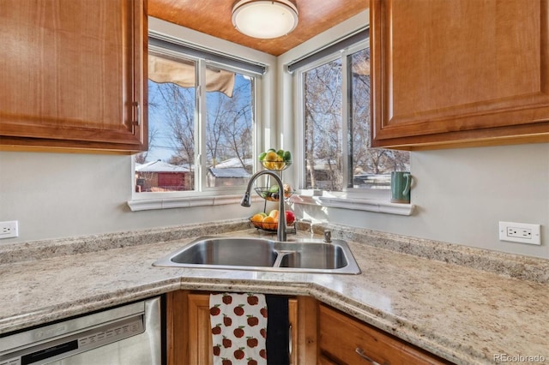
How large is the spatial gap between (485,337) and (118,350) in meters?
1.06

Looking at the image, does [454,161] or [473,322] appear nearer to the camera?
[473,322]

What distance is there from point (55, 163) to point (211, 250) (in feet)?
2.86

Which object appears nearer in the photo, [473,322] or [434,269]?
[473,322]

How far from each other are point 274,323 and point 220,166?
1223 mm

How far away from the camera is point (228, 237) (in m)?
1.69

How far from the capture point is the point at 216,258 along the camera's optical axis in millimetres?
1644

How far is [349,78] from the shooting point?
1801 millimetres

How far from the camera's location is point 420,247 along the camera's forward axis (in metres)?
1.31

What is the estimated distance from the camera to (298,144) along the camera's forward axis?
215 cm

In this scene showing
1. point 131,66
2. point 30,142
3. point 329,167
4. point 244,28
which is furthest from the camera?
point 329,167

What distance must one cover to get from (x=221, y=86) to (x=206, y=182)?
2.29 feet

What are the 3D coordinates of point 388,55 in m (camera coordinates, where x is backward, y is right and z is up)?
(-1.16, 0.46, 0.52)

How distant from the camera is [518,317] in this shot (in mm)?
751

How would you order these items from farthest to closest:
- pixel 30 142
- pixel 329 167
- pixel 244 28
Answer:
pixel 329 167 > pixel 244 28 > pixel 30 142

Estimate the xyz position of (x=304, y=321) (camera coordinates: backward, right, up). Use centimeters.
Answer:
(-102, 11, -50)

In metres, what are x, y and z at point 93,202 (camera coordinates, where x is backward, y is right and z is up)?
(-1.42, -0.90, -0.10)

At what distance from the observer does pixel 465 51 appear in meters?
0.93

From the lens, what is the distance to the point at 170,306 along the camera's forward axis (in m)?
1.06

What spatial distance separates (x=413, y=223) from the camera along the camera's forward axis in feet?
4.50

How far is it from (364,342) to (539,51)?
3.13ft

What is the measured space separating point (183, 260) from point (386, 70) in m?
1.27
